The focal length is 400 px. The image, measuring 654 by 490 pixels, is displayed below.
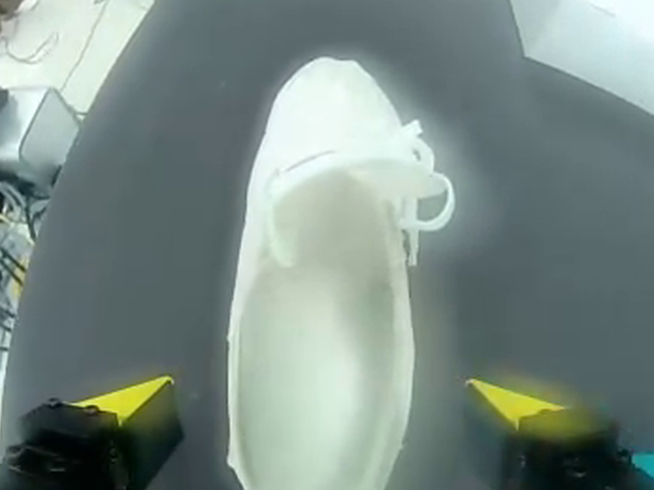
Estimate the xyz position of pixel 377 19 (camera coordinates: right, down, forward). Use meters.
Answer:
(0.050, -0.218, 0.340)

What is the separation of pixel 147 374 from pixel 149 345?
0.062 feet

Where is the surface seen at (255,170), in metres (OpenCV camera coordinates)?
(-0.050, -0.052, 0.273)

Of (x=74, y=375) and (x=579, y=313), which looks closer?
(x=74, y=375)

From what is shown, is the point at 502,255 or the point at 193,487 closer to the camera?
the point at 193,487

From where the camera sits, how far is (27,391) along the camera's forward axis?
0.216 meters

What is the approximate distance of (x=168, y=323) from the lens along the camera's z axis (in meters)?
0.243

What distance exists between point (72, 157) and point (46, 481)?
295 mm

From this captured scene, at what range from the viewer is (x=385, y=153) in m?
0.122

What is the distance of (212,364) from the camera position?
0.238 m

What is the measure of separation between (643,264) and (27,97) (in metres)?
1.246

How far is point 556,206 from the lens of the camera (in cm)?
29.5

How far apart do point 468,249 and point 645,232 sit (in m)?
0.213

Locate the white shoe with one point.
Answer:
(319, 274)

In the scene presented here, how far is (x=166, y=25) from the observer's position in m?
0.321

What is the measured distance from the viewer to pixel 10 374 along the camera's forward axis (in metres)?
0.218

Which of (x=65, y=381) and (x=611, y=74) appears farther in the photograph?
(x=611, y=74)

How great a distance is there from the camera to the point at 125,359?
0.233 meters
